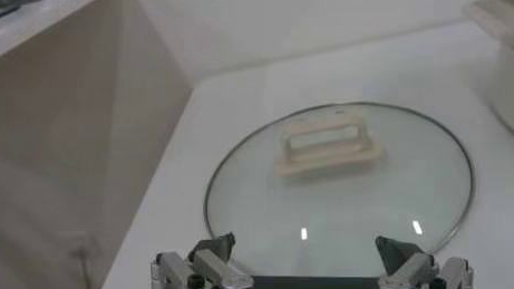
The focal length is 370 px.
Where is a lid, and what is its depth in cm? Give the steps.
Location: (351, 172)
Edges: (207, 189), (473, 189)
Apparent size = 473 - 207 = 266 px
Real size: about 27.8 cm
Distance = focal length * real size / apparent size = 370 * 27.8 / 266 = 38.7 cm
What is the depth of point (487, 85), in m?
0.469
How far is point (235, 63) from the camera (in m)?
0.696
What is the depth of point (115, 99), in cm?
74.4
